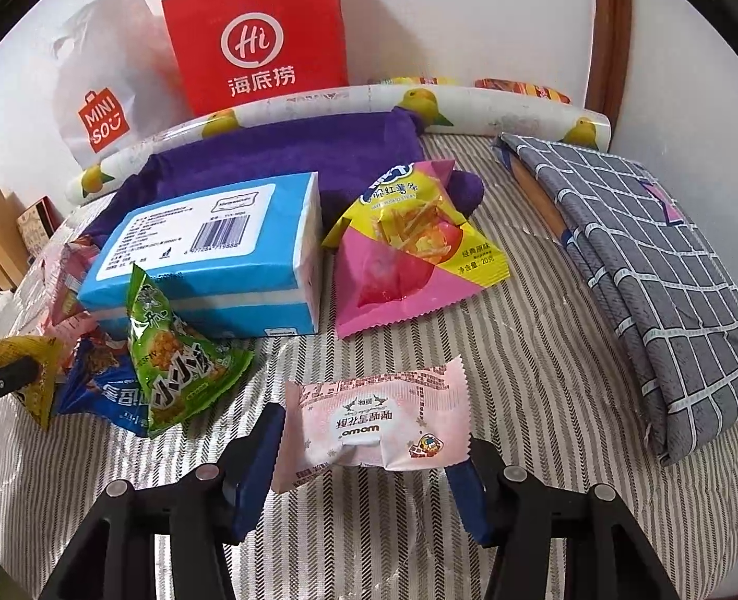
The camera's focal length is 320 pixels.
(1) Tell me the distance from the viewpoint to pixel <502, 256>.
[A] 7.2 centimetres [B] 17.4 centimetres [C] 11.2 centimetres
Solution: [B] 17.4 centimetres
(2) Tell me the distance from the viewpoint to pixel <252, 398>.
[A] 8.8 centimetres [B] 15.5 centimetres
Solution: [B] 15.5 centimetres
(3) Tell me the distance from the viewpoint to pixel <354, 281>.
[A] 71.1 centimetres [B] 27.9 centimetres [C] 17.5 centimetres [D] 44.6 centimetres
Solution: [C] 17.5 centimetres
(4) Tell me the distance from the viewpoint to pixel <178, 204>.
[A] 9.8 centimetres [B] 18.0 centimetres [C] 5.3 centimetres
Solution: [B] 18.0 centimetres
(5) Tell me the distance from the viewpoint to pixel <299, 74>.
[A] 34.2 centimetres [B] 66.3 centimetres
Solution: [A] 34.2 centimetres
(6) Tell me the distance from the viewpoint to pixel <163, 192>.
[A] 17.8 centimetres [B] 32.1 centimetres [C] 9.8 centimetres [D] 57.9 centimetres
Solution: [B] 32.1 centimetres
